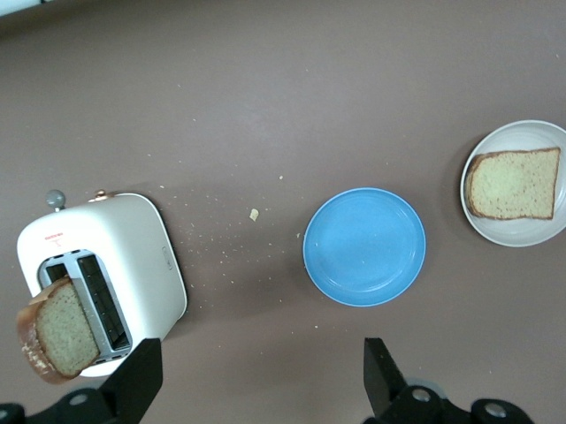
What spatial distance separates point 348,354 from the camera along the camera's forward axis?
611mm

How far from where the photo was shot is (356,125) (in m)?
0.547

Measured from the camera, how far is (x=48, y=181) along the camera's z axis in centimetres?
56.5

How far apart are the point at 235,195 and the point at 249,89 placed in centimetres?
17.0

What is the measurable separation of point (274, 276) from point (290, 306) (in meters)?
0.060

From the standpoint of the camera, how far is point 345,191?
21.20 inches

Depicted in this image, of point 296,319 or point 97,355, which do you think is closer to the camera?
point 97,355

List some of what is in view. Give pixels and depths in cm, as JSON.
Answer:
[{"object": "white toaster", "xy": [107, 256], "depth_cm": 41.7}, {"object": "blue plate", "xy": [364, 248], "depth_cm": 57.5}, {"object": "beige plate", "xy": [513, 231], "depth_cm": 56.2}]

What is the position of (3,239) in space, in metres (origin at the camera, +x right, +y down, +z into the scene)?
(-0.484, 0.041, 0.582)

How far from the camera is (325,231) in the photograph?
22.40 inches

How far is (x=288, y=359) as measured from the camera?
0.614m

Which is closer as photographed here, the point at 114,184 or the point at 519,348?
the point at 114,184

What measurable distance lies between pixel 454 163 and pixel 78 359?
1.969ft

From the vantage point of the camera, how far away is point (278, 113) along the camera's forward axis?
1.787 ft

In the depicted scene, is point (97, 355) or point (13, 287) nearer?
point (97, 355)

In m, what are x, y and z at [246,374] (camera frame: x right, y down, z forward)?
(-0.072, 0.288, 0.619)

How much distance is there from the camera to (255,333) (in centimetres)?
60.6

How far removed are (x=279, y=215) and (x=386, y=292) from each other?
0.224 meters
